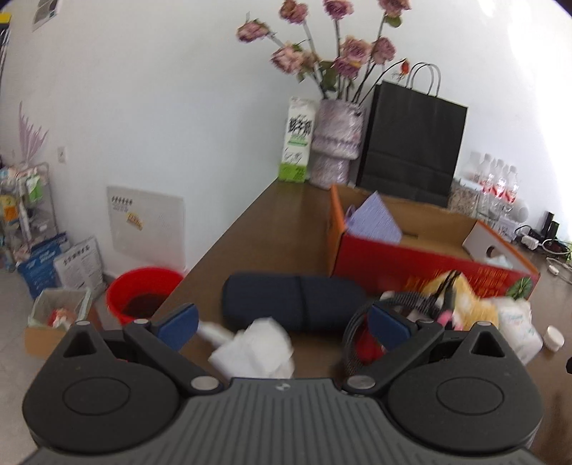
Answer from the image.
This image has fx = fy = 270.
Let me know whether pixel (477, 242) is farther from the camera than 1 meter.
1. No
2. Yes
1
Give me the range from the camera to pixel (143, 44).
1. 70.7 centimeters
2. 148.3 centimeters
1
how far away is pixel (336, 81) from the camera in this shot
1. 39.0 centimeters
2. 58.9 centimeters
2
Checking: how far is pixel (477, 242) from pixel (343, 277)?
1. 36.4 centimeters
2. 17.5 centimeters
1
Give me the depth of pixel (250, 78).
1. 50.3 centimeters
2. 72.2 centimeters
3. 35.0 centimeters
2
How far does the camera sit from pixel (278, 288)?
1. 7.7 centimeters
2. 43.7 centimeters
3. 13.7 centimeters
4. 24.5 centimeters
4
